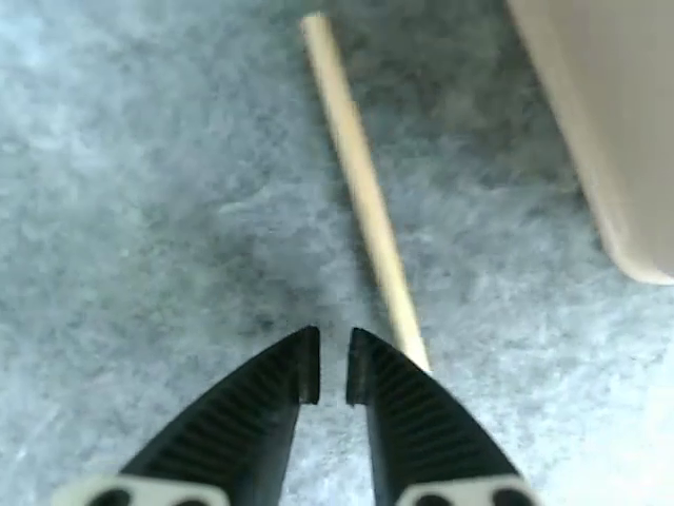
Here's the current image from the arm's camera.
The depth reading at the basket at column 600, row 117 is 4 inches.
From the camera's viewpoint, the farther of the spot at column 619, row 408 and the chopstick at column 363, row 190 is the spot at column 619, row 408.
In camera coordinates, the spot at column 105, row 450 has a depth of 5 inches.
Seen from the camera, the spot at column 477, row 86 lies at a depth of 4 inches.
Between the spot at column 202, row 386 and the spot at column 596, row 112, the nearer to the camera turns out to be the spot at column 596, row 112.
